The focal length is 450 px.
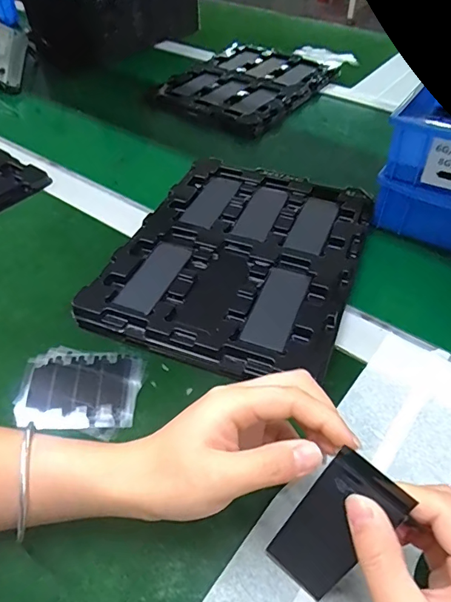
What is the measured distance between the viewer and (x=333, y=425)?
22.6 centimetres

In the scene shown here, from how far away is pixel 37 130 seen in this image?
81.4cm

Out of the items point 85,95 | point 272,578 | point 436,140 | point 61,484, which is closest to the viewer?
point 61,484

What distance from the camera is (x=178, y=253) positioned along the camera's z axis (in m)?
0.44

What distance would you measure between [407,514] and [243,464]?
0.08 m

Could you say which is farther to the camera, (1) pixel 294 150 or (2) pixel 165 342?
(1) pixel 294 150

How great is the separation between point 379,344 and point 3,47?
2.464 ft

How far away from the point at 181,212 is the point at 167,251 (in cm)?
6.7

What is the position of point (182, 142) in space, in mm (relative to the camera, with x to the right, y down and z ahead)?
(-68, -253, 719)

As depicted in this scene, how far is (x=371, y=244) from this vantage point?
0.50 meters

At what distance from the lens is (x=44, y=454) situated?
0.822 feet

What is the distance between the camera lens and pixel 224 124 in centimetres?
66.3

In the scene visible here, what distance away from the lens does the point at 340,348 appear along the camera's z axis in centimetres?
37.9

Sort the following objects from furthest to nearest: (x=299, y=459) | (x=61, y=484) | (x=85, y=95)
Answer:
(x=85, y=95) → (x=61, y=484) → (x=299, y=459)

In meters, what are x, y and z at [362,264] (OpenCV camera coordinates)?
(0.157, -0.042, 0.516)

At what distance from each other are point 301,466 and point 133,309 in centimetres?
21.4

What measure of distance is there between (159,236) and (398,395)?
267 millimetres

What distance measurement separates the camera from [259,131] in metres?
0.65

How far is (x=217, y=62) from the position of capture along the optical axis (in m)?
0.80

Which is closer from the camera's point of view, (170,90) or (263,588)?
(263,588)

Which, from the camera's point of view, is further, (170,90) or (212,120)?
(170,90)

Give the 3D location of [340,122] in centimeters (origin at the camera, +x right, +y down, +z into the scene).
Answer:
(17.3, -26.6, 67.2)

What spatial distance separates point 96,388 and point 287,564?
0.616ft
